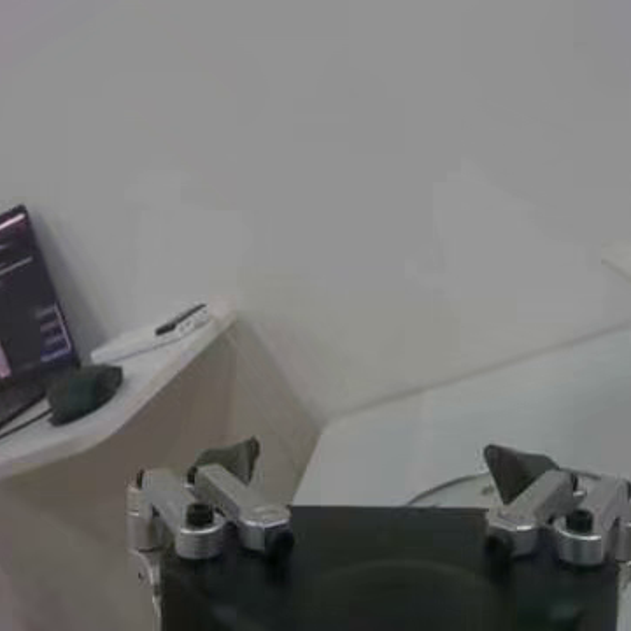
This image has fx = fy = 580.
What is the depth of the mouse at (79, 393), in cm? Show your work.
Real size ≈ 7.7 cm
Opposite edges: (51, 408), (121, 372)
Size in pixels = √((121 − 51)² + (408 − 372)²) = 79 px
Depth = focal length × real size / size in pixels = 580 × 7.7 / 79 = 56.5 cm
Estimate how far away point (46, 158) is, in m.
0.820
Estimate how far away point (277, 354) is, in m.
0.830
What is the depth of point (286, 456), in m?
0.874
